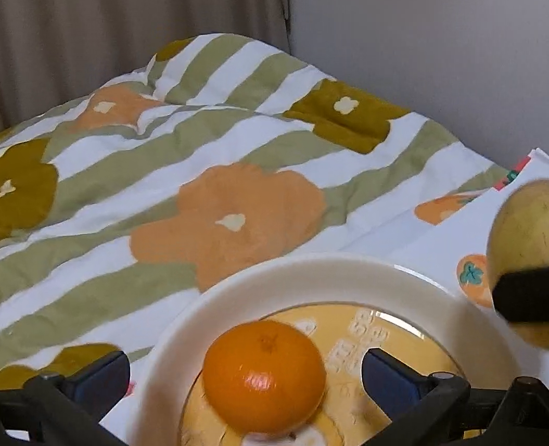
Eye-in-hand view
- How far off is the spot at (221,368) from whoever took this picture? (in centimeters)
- 16.4 cm from the camera.
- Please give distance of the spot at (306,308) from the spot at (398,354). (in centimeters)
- About 6.2 cm, straight-line.
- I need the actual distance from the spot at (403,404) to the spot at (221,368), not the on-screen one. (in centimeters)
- Roughly 8.7 cm in a straight line.
